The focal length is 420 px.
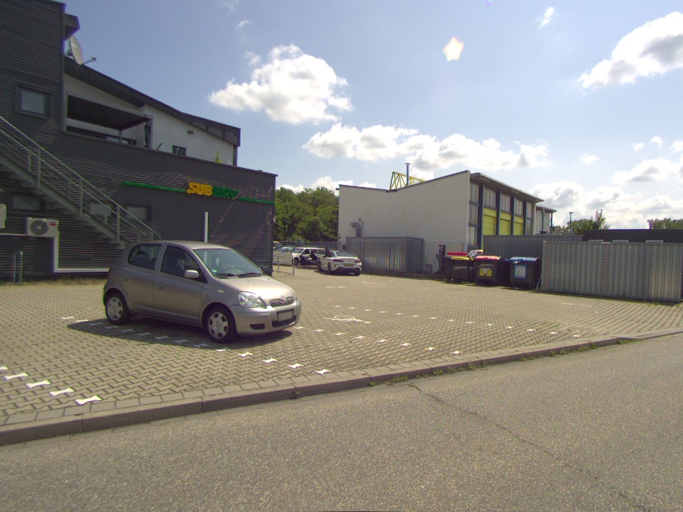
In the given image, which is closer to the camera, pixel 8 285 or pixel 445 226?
pixel 8 285

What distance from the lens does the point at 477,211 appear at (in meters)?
28.4

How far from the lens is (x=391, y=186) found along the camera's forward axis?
30289mm

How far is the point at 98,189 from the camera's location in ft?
45.7

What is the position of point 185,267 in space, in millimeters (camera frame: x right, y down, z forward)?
(-2939, 208, 8103)

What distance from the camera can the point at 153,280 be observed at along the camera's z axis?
23.4ft

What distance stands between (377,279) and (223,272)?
13.2 m

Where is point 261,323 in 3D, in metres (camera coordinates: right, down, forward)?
(-1.23, 1.00, 6.57)

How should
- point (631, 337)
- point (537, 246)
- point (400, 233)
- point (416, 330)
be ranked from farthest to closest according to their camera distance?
point (400, 233) > point (537, 246) > point (631, 337) > point (416, 330)

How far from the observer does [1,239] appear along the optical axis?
1329cm

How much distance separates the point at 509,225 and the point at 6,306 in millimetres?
31792

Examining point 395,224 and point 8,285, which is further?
point 395,224

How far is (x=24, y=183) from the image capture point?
44.0 feet

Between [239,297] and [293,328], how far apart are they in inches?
55.7

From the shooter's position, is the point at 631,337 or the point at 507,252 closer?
the point at 631,337

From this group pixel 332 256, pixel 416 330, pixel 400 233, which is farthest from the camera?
pixel 400 233

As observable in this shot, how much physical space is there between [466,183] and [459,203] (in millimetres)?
1256

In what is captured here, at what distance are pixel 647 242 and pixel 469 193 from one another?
1225 centimetres

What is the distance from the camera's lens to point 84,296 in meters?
10.3

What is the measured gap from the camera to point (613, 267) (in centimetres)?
1693

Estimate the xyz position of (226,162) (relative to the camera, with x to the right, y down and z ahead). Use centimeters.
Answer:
(-506, -397, 1881)

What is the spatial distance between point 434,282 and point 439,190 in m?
9.96

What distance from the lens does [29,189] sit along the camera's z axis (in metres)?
13.8
